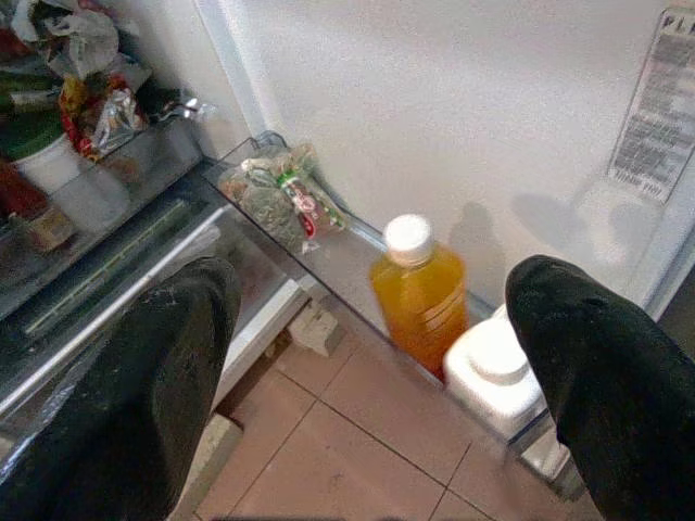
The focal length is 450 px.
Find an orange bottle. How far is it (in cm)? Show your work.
Pixel: (418, 291)
Edge pixels: (375, 300), (465, 292)
Size in pixels = √((465 − 375)² + (300 − 292)²) = 90 px
Physical size ≈ 6.3 cm
Distance = focal length × physical size / size in pixels = 450 × 6.3 / 90 = 31.5 cm
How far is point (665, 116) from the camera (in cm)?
25.7
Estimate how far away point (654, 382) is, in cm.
6.0
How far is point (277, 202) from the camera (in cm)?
52.6
